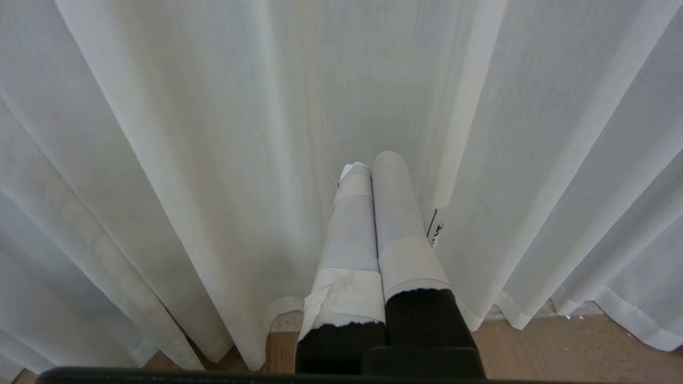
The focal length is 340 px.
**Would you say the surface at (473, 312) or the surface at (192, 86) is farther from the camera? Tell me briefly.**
My answer is the surface at (473, 312).

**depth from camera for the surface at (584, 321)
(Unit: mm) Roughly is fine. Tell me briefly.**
It's about 849 millimetres away.

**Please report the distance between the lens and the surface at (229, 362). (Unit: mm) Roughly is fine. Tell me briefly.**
Close to 779 millimetres.

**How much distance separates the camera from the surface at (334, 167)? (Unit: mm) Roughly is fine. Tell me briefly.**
It's about 537 millimetres away.

